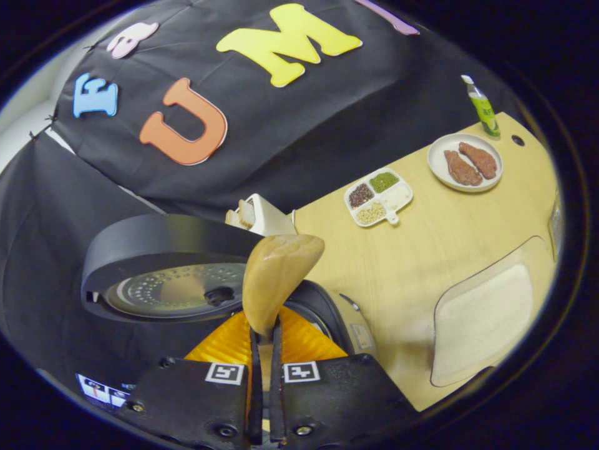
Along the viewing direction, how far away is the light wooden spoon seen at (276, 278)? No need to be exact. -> 0.09 m
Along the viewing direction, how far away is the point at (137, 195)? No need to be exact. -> 0.61 m
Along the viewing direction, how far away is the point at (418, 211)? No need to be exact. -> 0.38 m
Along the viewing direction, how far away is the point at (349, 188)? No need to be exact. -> 0.56 m
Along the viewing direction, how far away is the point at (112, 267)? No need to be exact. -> 0.07 m
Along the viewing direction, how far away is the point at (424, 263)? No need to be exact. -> 0.32 m
